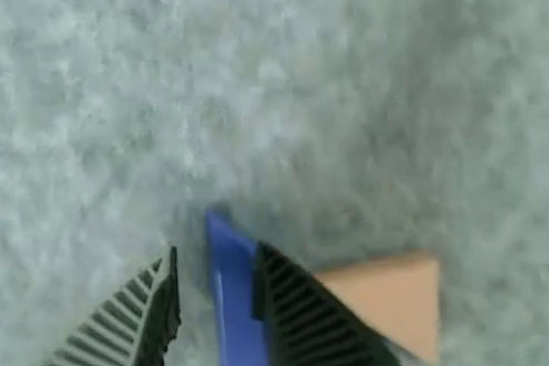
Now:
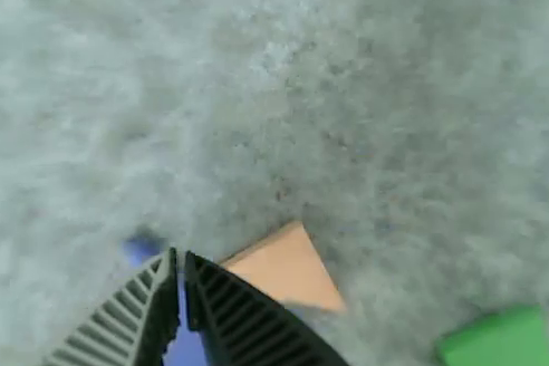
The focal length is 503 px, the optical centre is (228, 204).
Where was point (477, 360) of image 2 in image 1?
out of view
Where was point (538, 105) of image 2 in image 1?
out of view
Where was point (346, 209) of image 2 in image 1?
[473, 258]
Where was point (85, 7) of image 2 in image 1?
out of view
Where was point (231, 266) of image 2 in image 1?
[340, 278]
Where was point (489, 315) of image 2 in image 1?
out of view
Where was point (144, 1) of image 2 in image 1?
out of view
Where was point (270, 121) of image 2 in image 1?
[440, 136]
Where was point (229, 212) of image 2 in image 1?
[357, 219]
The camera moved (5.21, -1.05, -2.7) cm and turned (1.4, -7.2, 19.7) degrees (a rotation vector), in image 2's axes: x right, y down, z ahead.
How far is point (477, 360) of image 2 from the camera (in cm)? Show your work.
In image 1: out of view, so can't triangulate
Depth by eye: about 16.7 cm
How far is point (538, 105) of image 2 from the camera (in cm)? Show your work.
In image 1: out of view, so can't triangulate
Depth by eye: about 16.6 cm
